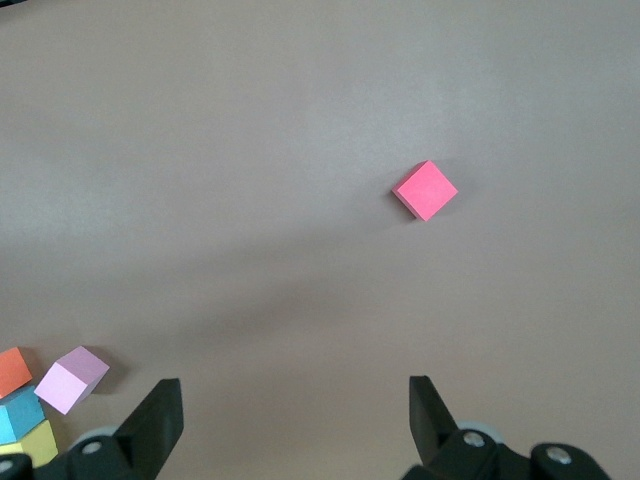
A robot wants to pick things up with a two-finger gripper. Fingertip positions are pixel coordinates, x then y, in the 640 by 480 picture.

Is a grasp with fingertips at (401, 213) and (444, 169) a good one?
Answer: Yes

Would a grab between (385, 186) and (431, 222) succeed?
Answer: Yes

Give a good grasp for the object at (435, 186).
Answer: [[401, 210], [444, 170]]

